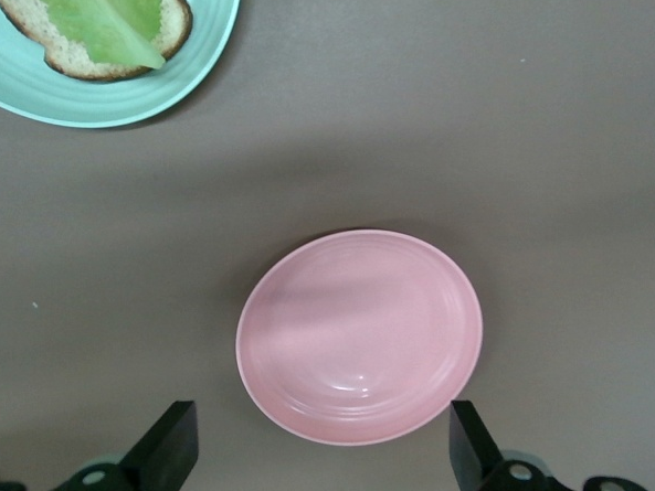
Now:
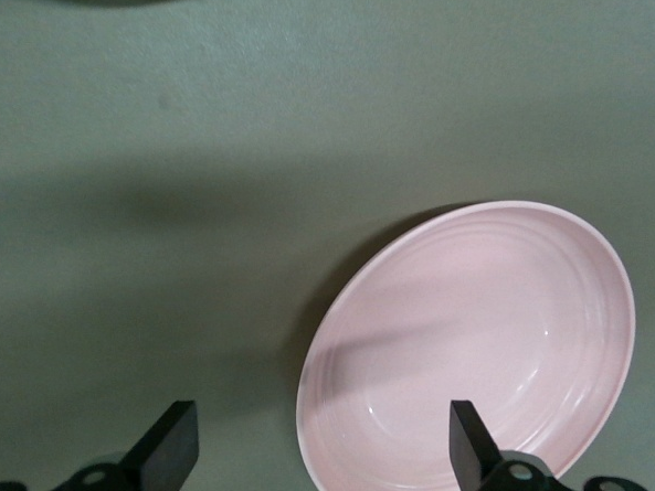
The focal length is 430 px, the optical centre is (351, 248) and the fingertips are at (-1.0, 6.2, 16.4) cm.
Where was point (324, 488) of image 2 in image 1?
[260, 404]
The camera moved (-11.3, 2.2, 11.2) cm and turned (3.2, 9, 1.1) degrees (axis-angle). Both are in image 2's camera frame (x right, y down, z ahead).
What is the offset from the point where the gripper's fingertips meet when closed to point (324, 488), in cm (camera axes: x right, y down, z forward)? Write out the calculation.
Match in image 1: (260, 404)
Lens distortion: small
With the camera's turn undone = (260, 404) rotated by (-3.2, -9, -1.1) degrees = (187, 443)
Parallax in x = 187 - 324 = -137 px
Pixels from centre = 187 - 351 = -164 px
Depth = (focal length · move right - pixels from centre · move ahead) / parallax = (430 · (-11.3) - (-164) · 11.2) / (-137) = (-4859 - (-1836.8)) / (-137) = -3022.2 / (-137) = 22.1 cm
Right of the camera = (x - centre x) · depth / focal length = (324 - 351) · 22.1 / 430 = -1.4 cm
Down from the camera = (y - centre y) · depth / focal length = (488 - 248) · 22.1 / 430 = 12.3 cm
From the fingertips = (right, down, depth) - fingertips = (-1.4, 12.3, 22.1) - (-1.0, 6.2, 16.4) = (-0.4, 6.1, 5.7) cm
Is that point where the fingertips would close? no
